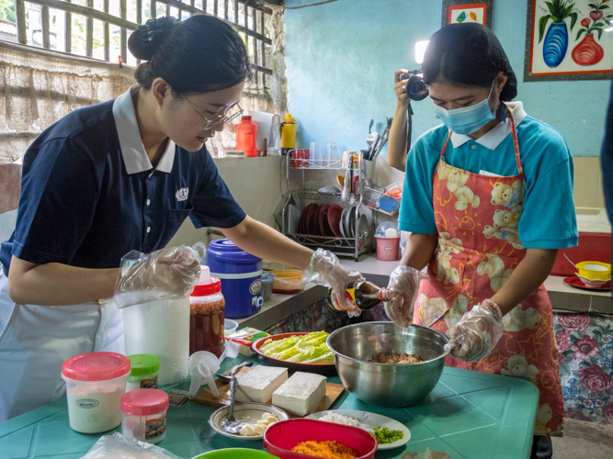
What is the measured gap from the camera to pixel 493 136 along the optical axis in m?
1.66

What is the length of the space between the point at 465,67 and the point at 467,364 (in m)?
0.94

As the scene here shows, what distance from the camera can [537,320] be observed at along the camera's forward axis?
63.8 inches

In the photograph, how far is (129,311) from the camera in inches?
52.2

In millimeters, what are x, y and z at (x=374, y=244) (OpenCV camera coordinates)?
(504, 112, 3801)

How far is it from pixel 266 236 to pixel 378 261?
5.90 ft

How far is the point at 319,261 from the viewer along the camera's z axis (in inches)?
67.8

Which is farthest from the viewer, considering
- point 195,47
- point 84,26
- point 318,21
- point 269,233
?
point 318,21

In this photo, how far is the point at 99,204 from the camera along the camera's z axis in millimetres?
1350

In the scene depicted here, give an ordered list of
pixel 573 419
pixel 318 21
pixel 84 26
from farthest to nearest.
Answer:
pixel 318 21 > pixel 573 419 > pixel 84 26

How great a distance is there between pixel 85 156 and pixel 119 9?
170 cm

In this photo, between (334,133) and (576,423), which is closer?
(576,423)

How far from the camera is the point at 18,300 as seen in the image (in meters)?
1.22

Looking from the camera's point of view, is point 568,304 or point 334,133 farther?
point 334,133

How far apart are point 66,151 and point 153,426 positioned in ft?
2.22

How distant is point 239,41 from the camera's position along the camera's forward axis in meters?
1.37

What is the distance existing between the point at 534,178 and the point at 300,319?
171 centimetres

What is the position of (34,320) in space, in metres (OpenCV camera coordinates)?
(-0.73, 0.24, 1.37)

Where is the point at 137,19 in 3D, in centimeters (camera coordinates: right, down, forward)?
(-90, -112, 273)

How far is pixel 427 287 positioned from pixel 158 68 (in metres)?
1.14

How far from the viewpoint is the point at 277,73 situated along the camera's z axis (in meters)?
3.97

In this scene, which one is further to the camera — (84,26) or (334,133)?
(334,133)

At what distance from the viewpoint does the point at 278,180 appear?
376 centimetres
